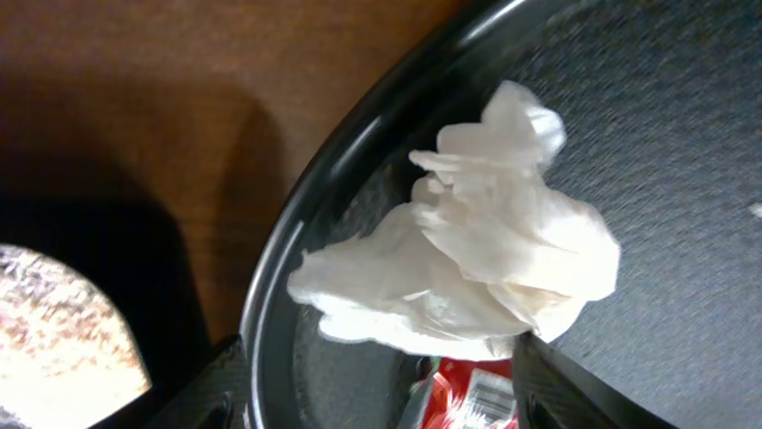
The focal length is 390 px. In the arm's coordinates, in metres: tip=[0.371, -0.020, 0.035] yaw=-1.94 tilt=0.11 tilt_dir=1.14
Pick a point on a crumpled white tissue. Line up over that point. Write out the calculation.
Crumpled white tissue: pixel (476, 255)
Spot straight below the gripper: (383, 326)
Error right in the image ~ 0.022 m
Error up in the image ~ 0.023 m
Image right, in the arm's axes = (cos(yaw), sin(yaw)) = (cos(-1.94), sin(-1.94)) = (-0.361, -0.933)
Image up, in the arm's axes = (-sin(yaw), cos(yaw)) = (0.933, -0.361)
Move = error right * image right + error up * image up = 0.022 * (-0.361, -0.933) + 0.023 * (0.933, -0.361) = (0.014, -0.029) m
Target = tip + move = (0.371, -0.020) + (0.014, -0.029) = (0.385, -0.049) m
Length of the move = sqrt(0.014**2 + (-0.029)**2) = 0.032 m
Lined up before the move (within 0.02 m)? 0.032 >= 0.02, so no
